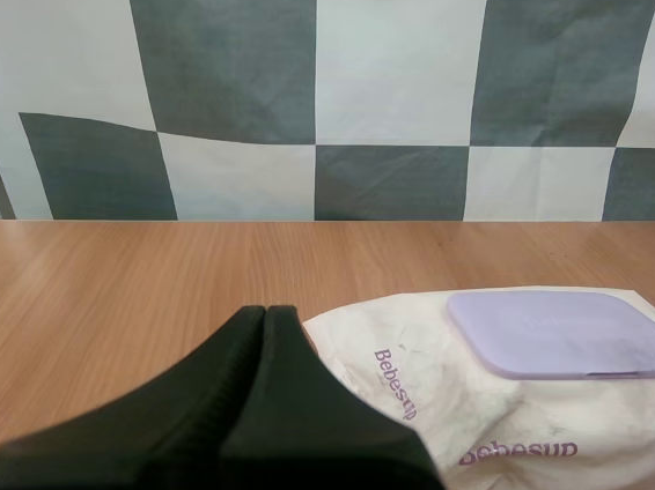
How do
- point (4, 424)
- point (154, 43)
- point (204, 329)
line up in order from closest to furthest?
point (4, 424) < point (204, 329) < point (154, 43)

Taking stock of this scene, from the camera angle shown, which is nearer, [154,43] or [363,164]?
[154,43]

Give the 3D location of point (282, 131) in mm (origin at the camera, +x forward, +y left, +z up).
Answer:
(426, 42, 108)

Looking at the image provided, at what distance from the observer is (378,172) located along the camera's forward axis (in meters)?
0.45

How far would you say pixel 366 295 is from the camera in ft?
1.18

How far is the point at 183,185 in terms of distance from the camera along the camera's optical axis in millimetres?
453

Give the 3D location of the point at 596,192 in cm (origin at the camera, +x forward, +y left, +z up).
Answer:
(47.5, -28.6, 5.6)

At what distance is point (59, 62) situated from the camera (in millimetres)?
398

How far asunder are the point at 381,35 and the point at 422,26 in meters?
0.04

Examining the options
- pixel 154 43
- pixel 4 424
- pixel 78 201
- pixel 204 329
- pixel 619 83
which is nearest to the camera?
pixel 4 424

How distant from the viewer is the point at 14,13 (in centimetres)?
37.9

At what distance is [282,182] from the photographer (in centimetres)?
44.7

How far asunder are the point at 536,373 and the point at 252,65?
0.34 metres

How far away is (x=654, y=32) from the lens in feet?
1.35

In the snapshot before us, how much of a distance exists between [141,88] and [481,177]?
13.41 inches

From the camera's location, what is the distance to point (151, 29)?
38.2cm

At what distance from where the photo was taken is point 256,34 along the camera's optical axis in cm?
39.0

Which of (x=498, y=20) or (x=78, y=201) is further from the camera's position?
(x=78, y=201)

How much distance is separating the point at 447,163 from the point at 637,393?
298mm

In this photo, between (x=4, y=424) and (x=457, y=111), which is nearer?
(x=4, y=424)

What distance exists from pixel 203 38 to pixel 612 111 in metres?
0.40

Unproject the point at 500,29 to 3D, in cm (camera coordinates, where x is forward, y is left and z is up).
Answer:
(41.2, -16.0, 20.0)

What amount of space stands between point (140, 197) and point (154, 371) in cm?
23.9
